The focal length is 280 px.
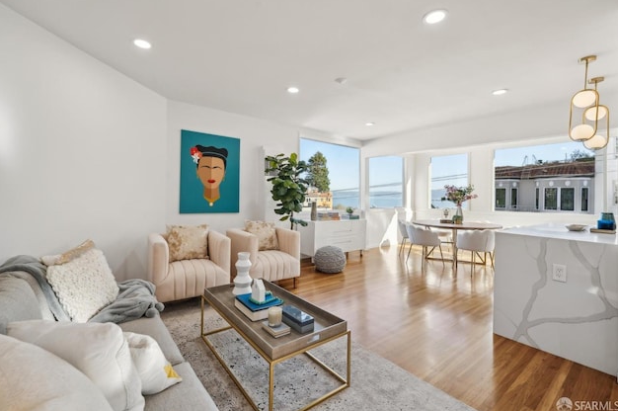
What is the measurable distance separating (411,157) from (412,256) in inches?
113

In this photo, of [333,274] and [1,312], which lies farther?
[333,274]

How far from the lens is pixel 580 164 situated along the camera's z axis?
5200 millimetres

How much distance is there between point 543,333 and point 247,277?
242 cm

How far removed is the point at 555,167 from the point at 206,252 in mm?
6583

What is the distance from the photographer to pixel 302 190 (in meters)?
4.41

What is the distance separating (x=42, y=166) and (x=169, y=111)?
1.83 metres

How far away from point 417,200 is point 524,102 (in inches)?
151

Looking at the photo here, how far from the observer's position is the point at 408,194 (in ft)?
24.0

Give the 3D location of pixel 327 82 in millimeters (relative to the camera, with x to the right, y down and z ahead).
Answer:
(209, -1420, 3261)

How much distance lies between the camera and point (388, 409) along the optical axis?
1633 millimetres

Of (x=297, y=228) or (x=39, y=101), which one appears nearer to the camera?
(x=39, y=101)

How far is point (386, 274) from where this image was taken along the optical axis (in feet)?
14.5

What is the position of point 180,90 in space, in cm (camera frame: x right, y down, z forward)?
(-161, -144, 351)

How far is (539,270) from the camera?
2331 mm

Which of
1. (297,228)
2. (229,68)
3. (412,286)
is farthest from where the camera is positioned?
(297,228)

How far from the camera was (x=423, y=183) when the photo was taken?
24.0ft

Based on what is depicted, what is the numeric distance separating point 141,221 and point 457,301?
3.84m

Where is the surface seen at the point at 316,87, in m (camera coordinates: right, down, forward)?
(0.09, -1.43, 3.41)

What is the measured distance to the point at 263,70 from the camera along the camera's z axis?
2.96 meters

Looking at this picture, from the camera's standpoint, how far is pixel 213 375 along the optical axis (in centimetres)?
190

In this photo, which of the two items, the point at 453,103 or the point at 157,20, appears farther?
the point at 453,103

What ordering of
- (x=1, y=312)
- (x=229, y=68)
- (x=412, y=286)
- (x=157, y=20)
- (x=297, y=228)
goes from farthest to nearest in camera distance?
(x=297, y=228) → (x=412, y=286) → (x=229, y=68) → (x=157, y=20) → (x=1, y=312)
